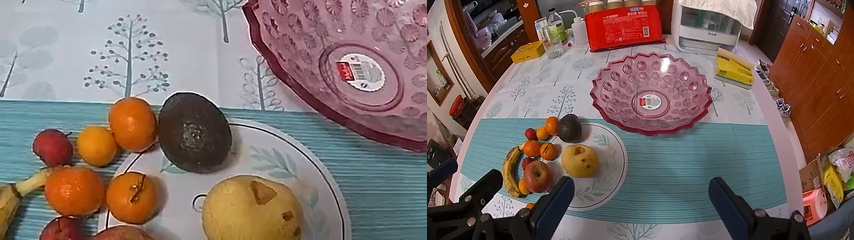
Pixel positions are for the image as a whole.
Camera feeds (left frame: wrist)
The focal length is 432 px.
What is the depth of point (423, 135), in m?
0.310
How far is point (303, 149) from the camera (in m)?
0.369
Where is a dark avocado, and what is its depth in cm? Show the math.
Position in the image: (195, 132)
Opposite edges: (195, 93), (195, 172)
Size in pixels = 172 - 93 = 79 px
Physical size ~ 6.3 cm
Distance from the camera = focal length * physical size / size in pixels = 432 * 6.3 / 79 = 34.5 cm
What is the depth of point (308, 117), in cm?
38.8
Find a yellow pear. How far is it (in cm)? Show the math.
Position in the image: (252, 229)
Opposite edges: (201, 220), (304, 220)
Size in pixels = 304 - 201 = 103 px
Physical size ~ 7.1 cm
Distance from the camera = focal length * physical size / size in pixels = 432 * 7.1 / 103 = 29.8 cm
